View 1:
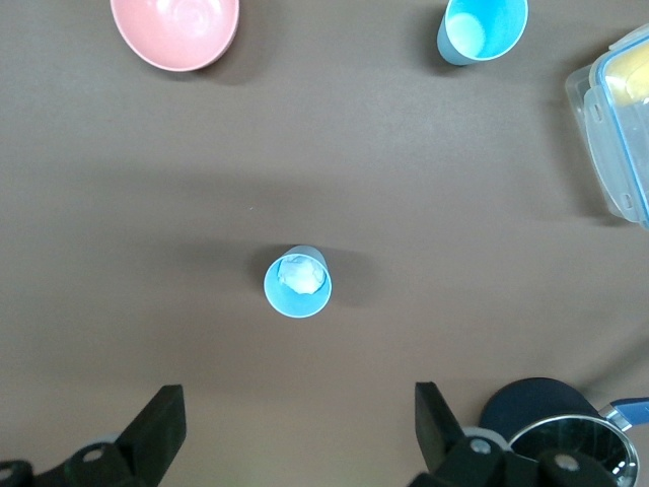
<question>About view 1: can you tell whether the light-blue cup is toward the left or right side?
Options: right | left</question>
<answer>right</answer>
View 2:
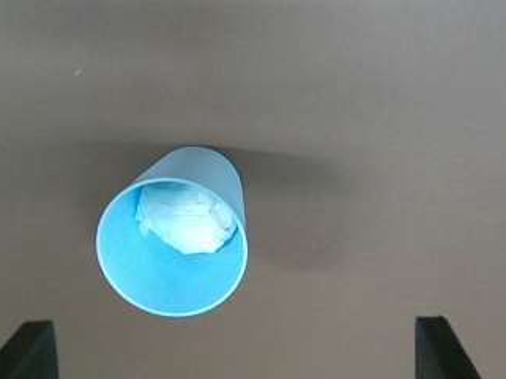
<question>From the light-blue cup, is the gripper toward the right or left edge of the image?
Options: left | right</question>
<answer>right</answer>
